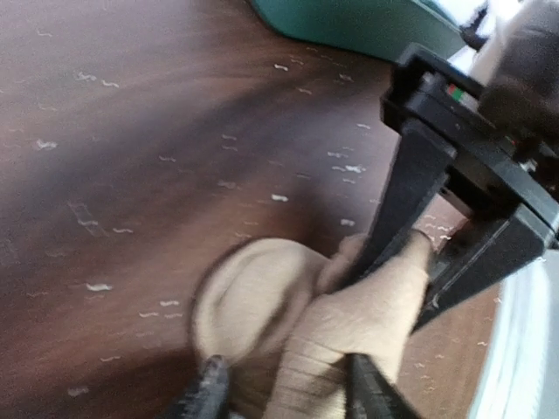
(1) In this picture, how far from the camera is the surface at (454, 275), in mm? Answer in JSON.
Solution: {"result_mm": 94}
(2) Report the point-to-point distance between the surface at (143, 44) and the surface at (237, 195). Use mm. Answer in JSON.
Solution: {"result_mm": 123}
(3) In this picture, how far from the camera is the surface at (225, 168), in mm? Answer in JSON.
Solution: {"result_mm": 142}
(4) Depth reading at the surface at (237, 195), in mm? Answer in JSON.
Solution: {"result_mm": 138}
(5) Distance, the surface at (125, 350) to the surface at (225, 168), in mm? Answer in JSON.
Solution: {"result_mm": 94}
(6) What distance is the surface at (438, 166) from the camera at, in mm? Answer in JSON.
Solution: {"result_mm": 88}
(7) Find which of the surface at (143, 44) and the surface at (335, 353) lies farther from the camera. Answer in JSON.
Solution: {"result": "surface at (143, 44)"}
